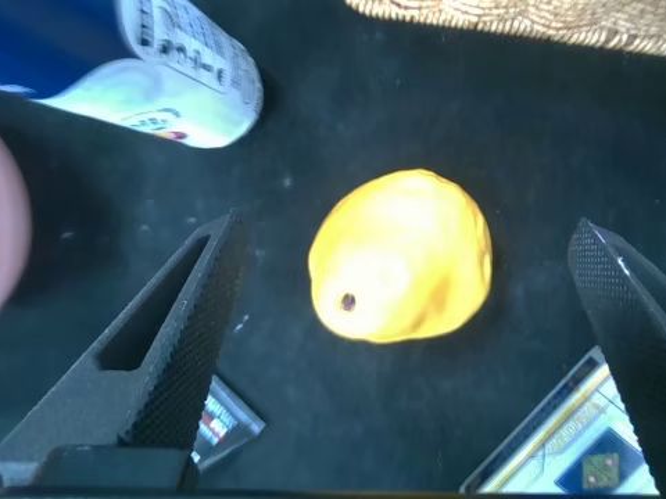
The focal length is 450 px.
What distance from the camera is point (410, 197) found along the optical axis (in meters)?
0.15

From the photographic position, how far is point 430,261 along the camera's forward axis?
0.457 ft

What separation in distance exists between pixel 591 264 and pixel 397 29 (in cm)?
13.5

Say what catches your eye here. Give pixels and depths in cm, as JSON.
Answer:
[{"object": "fruit", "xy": [401, 257], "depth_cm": 13.5}]

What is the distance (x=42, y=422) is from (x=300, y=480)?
0.18 metres

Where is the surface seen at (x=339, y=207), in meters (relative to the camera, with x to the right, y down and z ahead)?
(0.003, -0.016, 0.167)

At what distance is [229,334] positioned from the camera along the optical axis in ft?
0.73

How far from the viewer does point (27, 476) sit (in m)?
0.07

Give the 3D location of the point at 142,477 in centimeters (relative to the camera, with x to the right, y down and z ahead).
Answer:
(-2.5, 3.1, 6.2)

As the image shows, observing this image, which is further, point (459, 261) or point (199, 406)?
point (459, 261)

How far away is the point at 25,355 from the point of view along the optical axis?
246mm

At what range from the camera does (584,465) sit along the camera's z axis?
0.18 m

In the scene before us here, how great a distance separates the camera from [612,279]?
99 mm

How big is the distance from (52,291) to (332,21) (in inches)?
7.51

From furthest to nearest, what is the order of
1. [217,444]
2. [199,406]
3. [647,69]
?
[217,444] > [647,69] > [199,406]

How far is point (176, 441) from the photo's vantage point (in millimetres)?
86

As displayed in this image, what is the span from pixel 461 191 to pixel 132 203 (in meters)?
0.16

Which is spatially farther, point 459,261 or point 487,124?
point 487,124
